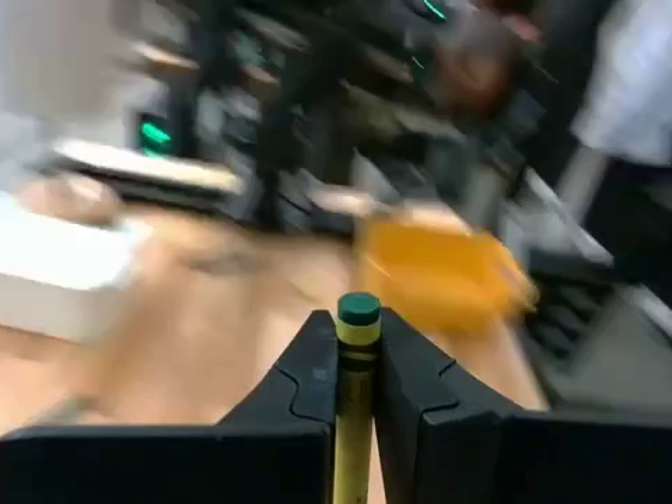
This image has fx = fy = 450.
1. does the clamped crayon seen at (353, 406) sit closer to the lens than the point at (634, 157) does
yes
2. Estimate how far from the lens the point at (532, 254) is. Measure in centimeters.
78.8 cm
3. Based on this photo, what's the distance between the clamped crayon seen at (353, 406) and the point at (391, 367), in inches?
0.7 in
